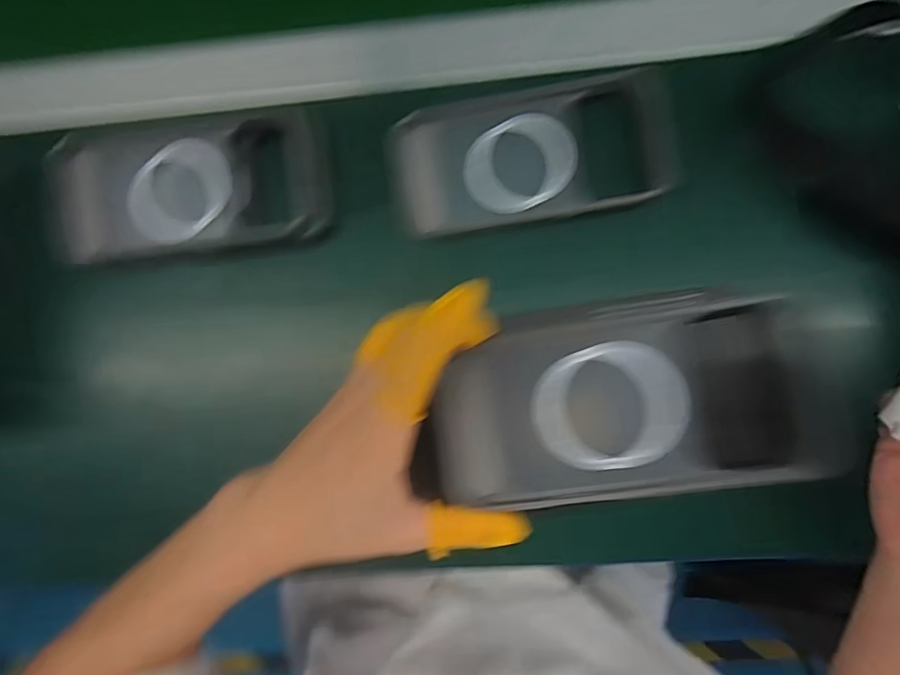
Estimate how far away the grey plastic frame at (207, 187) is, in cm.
28.2
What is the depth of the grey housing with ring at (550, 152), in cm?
28.3
